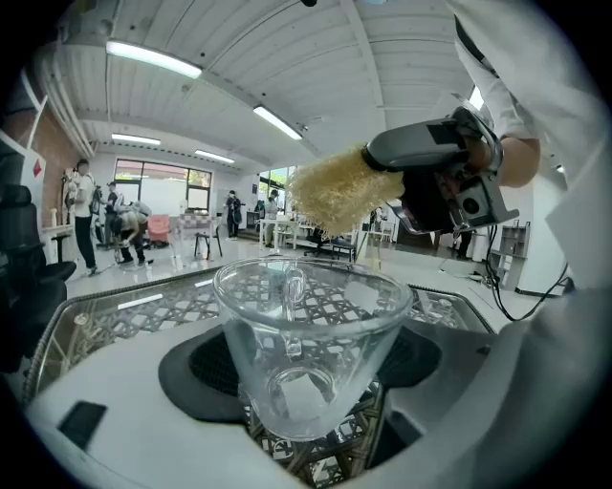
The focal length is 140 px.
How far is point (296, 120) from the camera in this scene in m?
2.38

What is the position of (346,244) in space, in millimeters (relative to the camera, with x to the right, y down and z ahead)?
(710, 22, 2542)

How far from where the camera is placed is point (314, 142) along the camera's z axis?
3.24m

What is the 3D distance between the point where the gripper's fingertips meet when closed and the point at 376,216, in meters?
6.03

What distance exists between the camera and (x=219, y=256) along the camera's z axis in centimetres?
255.6

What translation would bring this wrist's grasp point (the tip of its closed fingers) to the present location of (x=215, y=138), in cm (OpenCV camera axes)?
(-228.1, -269.3, 265.4)

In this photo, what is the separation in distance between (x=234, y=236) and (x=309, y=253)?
8.995 feet

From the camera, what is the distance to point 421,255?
121.07 inches

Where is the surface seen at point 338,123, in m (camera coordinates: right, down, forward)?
(0.639, -2.412, 2.370)

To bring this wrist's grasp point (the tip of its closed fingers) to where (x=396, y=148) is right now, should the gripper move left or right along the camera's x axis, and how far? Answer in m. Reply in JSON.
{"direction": "right", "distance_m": 0.054}

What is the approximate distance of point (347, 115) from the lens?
2074mm

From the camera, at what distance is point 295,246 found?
3876mm

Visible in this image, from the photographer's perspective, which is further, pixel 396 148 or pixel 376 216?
pixel 376 216

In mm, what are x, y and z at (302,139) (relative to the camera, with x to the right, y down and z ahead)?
(-105, -2487, 3018)

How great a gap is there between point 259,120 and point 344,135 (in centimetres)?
185.7

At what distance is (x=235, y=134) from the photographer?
273.0cm

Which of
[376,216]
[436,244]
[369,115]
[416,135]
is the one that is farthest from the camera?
[376,216]

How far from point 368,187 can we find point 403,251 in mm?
4037

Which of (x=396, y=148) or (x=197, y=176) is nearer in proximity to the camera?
(x=396, y=148)

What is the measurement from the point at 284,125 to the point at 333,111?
3.005 feet

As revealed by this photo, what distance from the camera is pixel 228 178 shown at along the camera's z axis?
15.313 feet

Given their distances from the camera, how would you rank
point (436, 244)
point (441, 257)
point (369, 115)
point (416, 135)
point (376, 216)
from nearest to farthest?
point (416, 135) → point (369, 115) → point (441, 257) → point (436, 244) → point (376, 216)

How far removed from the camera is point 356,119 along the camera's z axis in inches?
85.55

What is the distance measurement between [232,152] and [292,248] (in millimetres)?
3170

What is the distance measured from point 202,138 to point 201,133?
0.397ft

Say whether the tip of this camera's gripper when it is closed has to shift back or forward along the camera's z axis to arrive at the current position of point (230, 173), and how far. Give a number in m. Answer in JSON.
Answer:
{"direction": "forward", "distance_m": 4.579}

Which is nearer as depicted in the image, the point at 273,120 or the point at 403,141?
the point at 403,141
